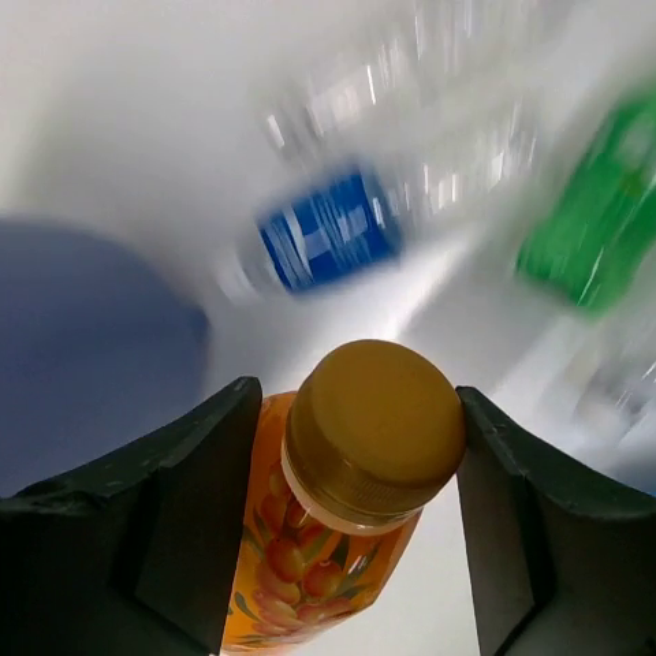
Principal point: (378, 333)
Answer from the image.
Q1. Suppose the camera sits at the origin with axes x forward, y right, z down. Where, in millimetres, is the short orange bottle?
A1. (114, -5, 25)

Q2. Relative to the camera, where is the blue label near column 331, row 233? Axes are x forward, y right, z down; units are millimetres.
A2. (299, -26, -56)

